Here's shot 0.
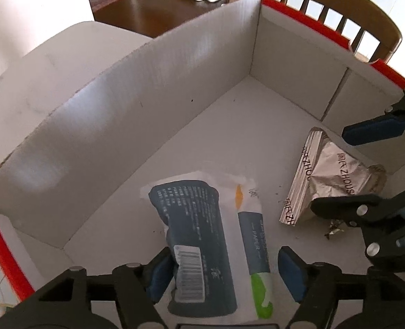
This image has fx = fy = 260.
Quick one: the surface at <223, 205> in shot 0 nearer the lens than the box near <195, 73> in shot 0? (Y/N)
Y
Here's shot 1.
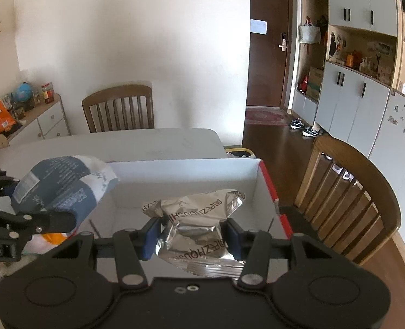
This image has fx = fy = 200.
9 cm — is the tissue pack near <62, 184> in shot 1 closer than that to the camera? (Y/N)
N
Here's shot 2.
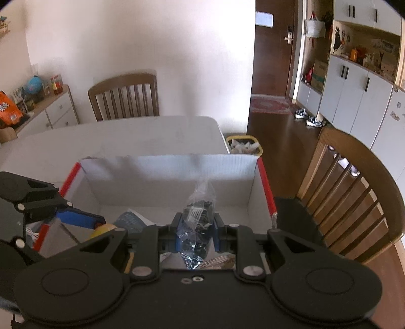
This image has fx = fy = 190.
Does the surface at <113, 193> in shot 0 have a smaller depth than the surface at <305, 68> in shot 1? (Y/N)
Y
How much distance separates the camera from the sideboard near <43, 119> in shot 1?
94.9 cm
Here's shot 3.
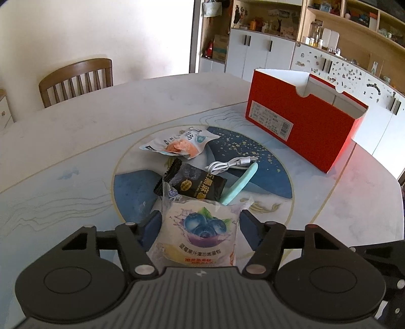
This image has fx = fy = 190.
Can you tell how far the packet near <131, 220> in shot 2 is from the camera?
24.7 cm
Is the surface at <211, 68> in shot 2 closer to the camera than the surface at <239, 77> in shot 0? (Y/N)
N
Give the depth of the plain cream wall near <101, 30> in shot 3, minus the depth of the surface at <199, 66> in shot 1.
-38.6 cm
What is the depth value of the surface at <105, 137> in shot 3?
29.9 cm
